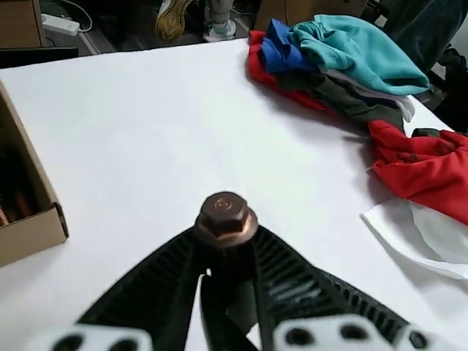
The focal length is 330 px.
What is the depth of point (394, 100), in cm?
40.9
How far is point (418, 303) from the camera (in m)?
0.29
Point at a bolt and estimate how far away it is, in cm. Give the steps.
Location: (224, 213)
Endpoints: (217, 248), (238, 195)
Span in the image = √((238 − 217)² + (248 − 195)²) = 57 px
Actual span ≈ 2.0 cm
Distance from the camera = focal length × actual span ÷ span in the image = 330 × 2.0 ÷ 57 = 11.6 cm
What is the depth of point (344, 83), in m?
0.39
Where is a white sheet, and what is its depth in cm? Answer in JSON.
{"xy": [428, 246], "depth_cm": 32.8}
